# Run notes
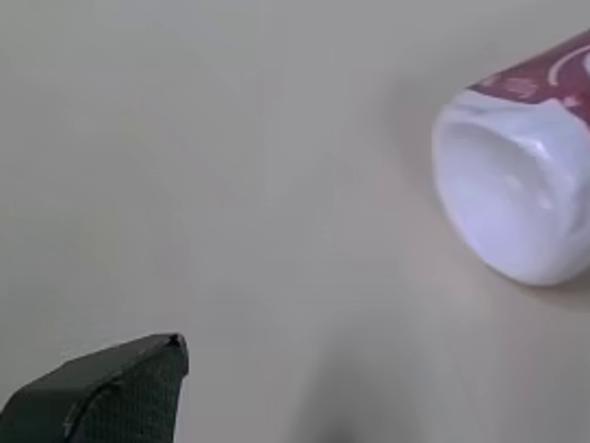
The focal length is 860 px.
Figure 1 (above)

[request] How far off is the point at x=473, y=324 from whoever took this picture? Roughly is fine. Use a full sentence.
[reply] The camera sees the point at x=473, y=324 at a depth of 14 cm.
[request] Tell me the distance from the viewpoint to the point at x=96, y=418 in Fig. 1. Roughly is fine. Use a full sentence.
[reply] Along the camera's viewing axis, the point at x=96, y=418 in Fig. 1 is 7 cm out.
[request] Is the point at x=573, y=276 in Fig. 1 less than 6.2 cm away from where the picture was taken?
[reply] nope
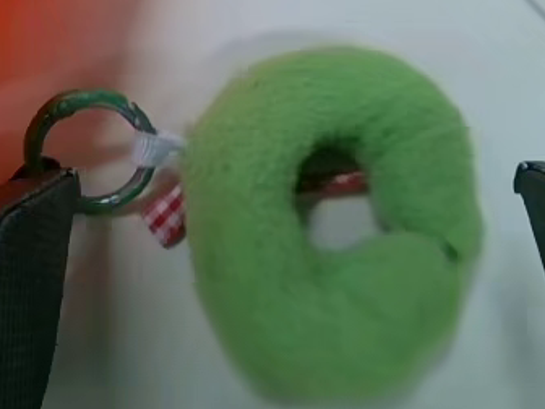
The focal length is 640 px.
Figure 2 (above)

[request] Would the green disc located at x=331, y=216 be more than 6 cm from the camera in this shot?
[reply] yep
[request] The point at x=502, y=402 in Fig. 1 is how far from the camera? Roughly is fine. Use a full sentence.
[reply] The distance between the camera and the point at x=502, y=402 in Fig. 1 comes out to 13 cm.
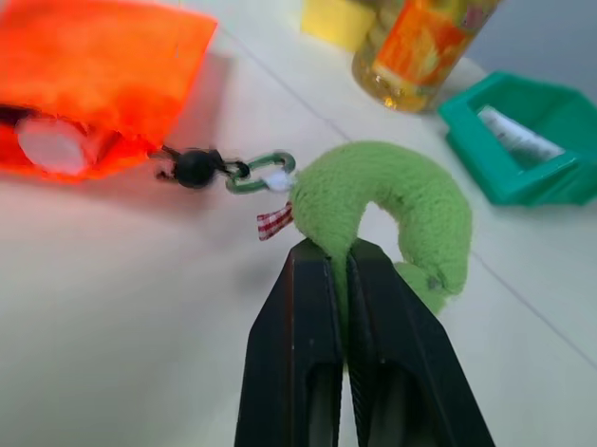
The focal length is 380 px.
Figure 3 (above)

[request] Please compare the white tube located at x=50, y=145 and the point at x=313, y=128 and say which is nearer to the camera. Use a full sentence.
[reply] In this photo, of the white tube located at x=50, y=145 and the point at x=313, y=128, the one closer to the camera is the white tube located at x=50, y=145.
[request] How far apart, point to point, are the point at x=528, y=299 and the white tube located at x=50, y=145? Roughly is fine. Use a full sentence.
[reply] The straight-line distance between the point at x=528, y=299 and the white tube located at x=50, y=145 is 33 cm.
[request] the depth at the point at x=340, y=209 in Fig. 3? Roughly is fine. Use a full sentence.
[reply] Looking through the camera, the point at x=340, y=209 in Fig. 3 is about 9 cm away.
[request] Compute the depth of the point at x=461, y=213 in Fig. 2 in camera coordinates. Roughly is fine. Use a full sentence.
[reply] Along the camera's viewing axis, the point at x=461, y=213 in Fig. 2 is 12 cm out.
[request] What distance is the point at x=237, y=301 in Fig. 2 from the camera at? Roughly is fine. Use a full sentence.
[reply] The depth of the point at x=237, y=301 in Fig. 2 is 10 cm.
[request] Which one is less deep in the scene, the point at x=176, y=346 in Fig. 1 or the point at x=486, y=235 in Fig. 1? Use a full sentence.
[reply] Depth-wise, of the point at x=176, y=346 in Fig. 1 and the point at x=486, y=235 in Fig. 1, the nearer is the point at x=176, y=346 in Fig. 1.
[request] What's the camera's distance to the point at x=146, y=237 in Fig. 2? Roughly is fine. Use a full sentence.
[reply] The point at x=146, y=237 in Fig. 2 has a depth from the camera of 11 cm.
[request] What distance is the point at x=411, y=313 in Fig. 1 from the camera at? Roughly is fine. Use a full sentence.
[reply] The distance between the camera and the point at x=411, y=313 in Fig. 1 comes out to 14 cm.
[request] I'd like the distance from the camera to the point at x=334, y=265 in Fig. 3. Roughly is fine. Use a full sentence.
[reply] The z-distance from the camera to the point at x=334, y=265 in Fig. 3 is 9 cm.
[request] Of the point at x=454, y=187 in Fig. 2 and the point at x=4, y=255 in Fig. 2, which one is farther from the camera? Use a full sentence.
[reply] Of the point at x=4, y=255 in Fig. 2 and the point at x=454, y=187 in Fig. 2, the more distant from the viewpoint is the point at x=454, y=187 in Fig. 2.
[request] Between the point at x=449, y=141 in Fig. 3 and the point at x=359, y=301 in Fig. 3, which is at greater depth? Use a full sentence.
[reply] Checking the point at x=449, y=141 in Fig. 3 against the point at x=359, y=301 in Fig. 3, the farther from the camera turns out to be the point at x=449, y=141 in Fig. 3.
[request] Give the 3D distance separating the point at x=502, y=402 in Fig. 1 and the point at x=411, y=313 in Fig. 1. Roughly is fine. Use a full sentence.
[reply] The point at x=502, y=402 in Fig. 1 and the point at x=411, y=313 in Fig. 1 are 2 cm apart.
